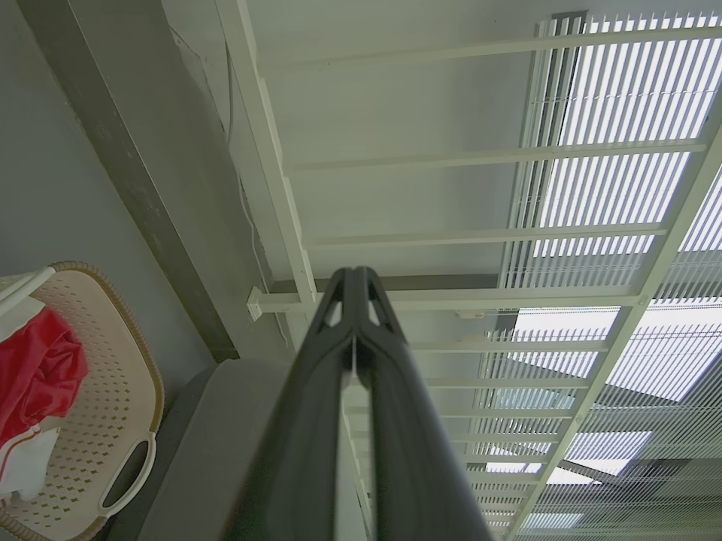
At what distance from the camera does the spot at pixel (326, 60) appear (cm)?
59.7 centimetres.
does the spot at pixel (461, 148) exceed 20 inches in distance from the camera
Yes.
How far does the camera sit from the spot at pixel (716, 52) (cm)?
75.3 centimetres.
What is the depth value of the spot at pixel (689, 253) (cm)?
110.6 centimetres.
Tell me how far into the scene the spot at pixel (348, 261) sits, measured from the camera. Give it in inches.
46.9 inches.
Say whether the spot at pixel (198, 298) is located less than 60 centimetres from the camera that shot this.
No.
